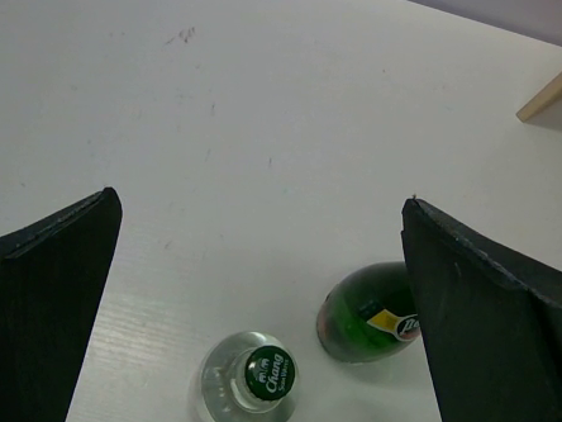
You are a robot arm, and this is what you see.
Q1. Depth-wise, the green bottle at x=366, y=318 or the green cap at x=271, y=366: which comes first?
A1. the green cap

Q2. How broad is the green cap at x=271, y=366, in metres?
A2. roughly 0.026 metres

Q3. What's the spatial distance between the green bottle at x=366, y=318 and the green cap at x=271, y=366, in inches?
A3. roughly 4.5 inches

